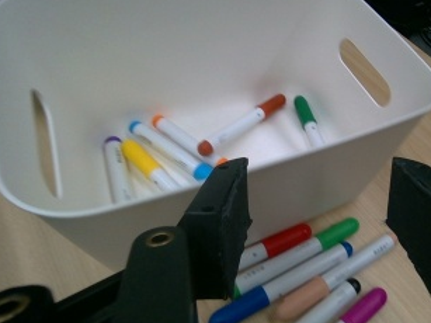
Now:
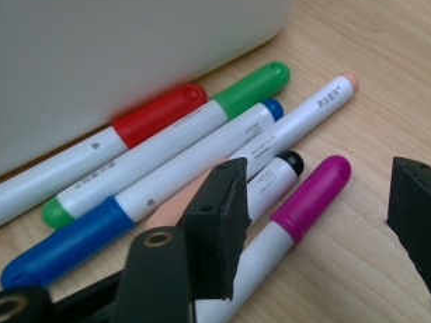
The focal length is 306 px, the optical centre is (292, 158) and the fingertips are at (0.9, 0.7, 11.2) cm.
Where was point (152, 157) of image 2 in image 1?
[281, 266]
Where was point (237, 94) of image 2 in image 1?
[329, 236]
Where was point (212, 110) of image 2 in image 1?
[314, 243]
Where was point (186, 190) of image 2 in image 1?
[299, 290]
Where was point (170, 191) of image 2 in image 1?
[289, 290]
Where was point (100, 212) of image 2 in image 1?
[255, 294]
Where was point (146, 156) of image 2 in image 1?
[279, 265]
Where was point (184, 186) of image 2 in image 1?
[297, 288]
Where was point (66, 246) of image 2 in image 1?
[237, 310]
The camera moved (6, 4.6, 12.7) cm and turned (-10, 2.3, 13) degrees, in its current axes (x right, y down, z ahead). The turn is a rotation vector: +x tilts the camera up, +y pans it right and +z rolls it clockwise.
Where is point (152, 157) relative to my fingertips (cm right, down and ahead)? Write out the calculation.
Same point in image 1: (281, 266)
Lens distortion: small
Without the rotation = (281, 266) rotated by (10, -2.3, -13) degrees = (287, 210)
Parallax in x = 287 - 152 = 135 px
Pixels from centre = 287 - 292 = -5 px
Depth = (focal length * move right - pixels from centre * move ahead) / parallax = (306 * 6 - (-5) * 12.7) / 135 = (1836 - (-63.5)) / 135 = 1899.5 / 135 = 14.1 cm
Right of the camera = (x - centre x) * depth / focal length = (152 - 292) * 14.1 / 306 = -6.5 cm
Down from the camera = (y - centre y) * depth / focal length = (157 - 158) * 14.1 / 306 = 0.0 cm
Offset = (right, down, depth) - fingertips = (-6.5, 0.0, 14.1) - (0.9, 0.7, 11.2) = (-7.4, -0.7, 2.9) cm
Between the fingers? no
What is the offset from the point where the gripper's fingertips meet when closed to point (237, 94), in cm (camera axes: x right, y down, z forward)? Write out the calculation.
Same point in image 1: (329, 236)
Lens distortion: small
Without the rotation = (329, 236) rotated by (10, -2.3, -13) degrees = (326, 173)
Parallax in x = 326 - 237 = 89 px
Pixels from centre = 326 - 292 = 34 px
Depth = (focal length * move right - pixels from centre * move ahead) / parallax = (306 * 6 - 34 * 12.7) / 89 = (1836 - 431.8) / 89 = 1404.2 / 89 = 15.8 cm
Right of the camera = (x - centre x) * depth / focal length = (237 - 292) * 15.8 / 306 = -2.8 cm
Down from the camera = (y - centre y) * depth / focal length = (94 - 158) * 15.8 / 306 = -3.3 cm
Offset = (right, down, depth) - fingertips = (-2.8, -3.3, 15.8) - (0.9, 0.7, 11.2) = (-3.7, -4.0, 4.6) cm
Between the fingers? no
